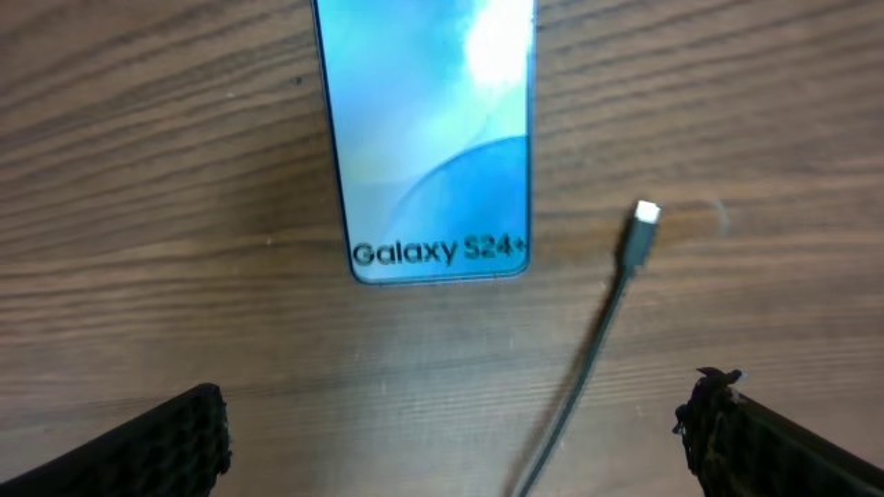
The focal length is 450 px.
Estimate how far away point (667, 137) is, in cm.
17.8
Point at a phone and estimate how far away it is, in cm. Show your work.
Position in the image: (428, 60)
Endpoints: (333, 142), (529, 142)
Span in the image = 529 − 333 = 196 px
Real span ≈ 7.3 cm
Depth = focal length × real span / span in the image = 450 × 7.3 / 196 = 16.8 cm
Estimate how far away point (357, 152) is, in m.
0.168
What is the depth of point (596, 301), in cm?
20.3
